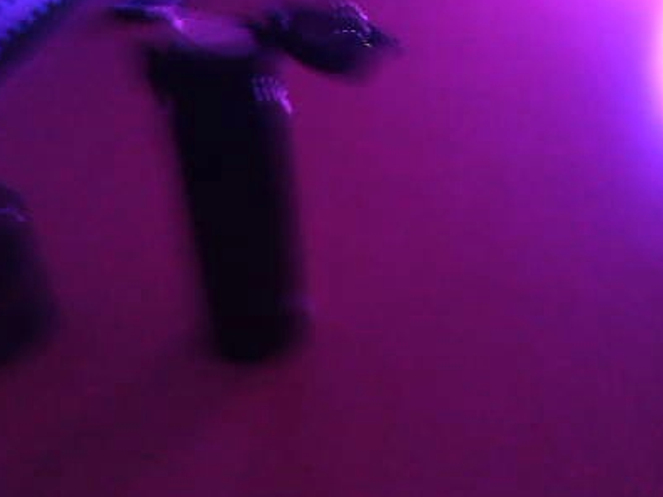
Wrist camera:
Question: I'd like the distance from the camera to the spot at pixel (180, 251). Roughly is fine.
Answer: Around 58 centimeters.

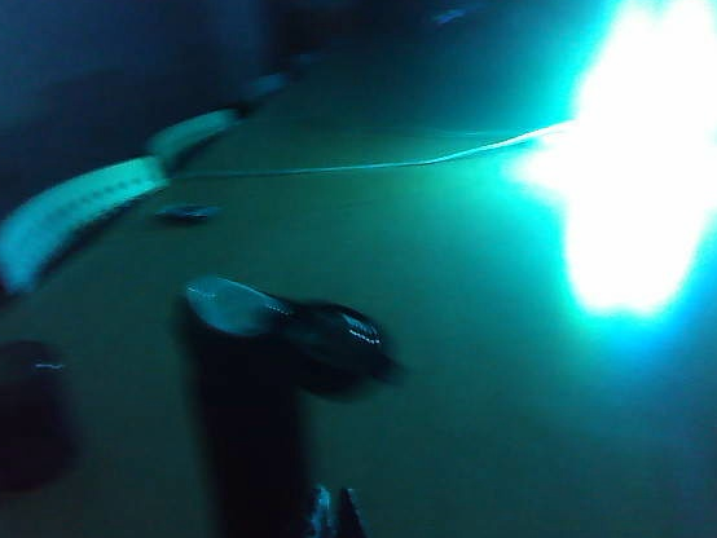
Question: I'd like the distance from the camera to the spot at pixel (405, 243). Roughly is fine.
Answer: Around 93 centimeters.

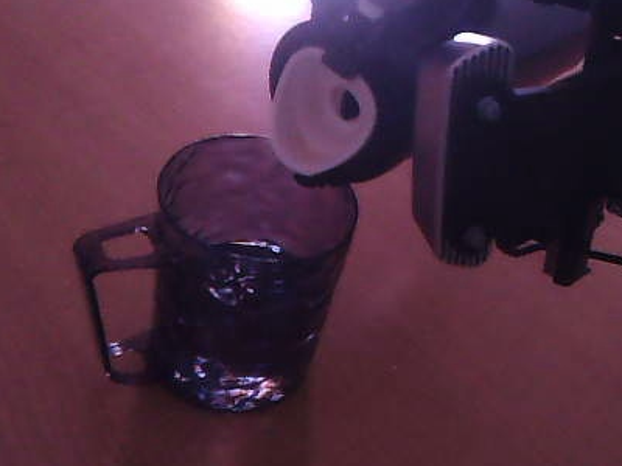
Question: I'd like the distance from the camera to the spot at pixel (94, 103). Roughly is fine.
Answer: Around 44 centimeters.

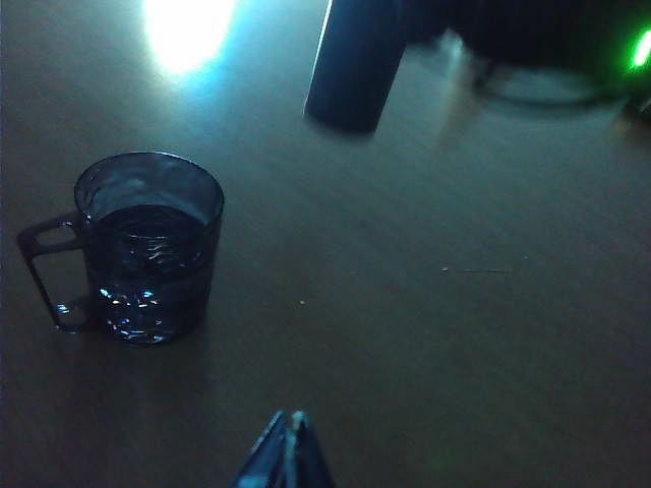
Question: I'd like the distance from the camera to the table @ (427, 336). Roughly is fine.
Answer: Around 36 centimeters.

